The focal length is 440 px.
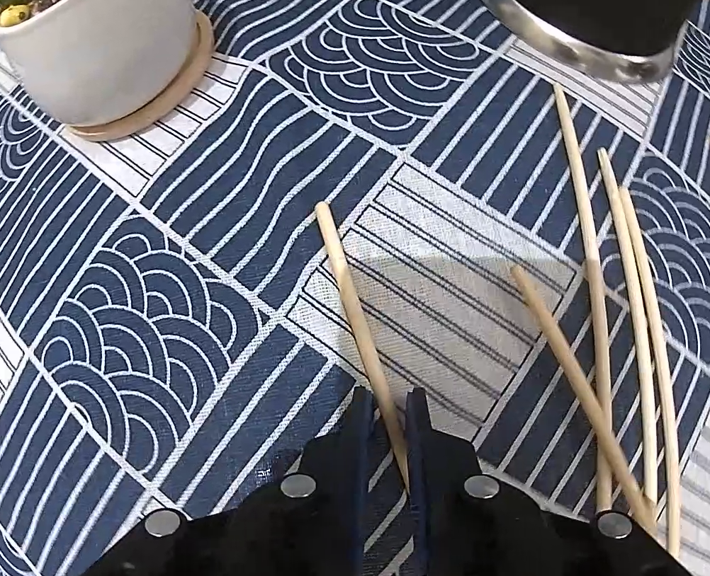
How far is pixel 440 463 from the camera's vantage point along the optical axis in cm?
8.7

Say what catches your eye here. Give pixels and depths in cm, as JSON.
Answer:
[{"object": "table", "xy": [117, 275], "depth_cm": 14.1}]

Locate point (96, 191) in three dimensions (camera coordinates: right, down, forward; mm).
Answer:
(-105, -39, 152)

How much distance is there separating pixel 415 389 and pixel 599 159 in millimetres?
116

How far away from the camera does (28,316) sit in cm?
13.9

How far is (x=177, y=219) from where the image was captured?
0.481 ft

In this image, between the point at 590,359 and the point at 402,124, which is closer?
the point at 590,359

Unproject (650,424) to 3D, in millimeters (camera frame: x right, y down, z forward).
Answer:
(100, 47, 119)

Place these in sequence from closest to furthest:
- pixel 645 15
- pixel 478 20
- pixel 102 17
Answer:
pixel 102 17 < pixel 645 15 < pixel 478 20

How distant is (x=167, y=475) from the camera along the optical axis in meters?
0.12

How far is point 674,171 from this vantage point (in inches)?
5.78

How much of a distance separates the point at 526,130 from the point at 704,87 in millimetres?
134

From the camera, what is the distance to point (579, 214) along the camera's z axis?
14.3 centimetres

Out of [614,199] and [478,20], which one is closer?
[614,199]

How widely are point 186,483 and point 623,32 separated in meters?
0.25

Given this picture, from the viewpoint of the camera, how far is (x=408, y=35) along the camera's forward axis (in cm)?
16.8

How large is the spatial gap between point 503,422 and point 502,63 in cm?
14.6

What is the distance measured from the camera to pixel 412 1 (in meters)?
0.18
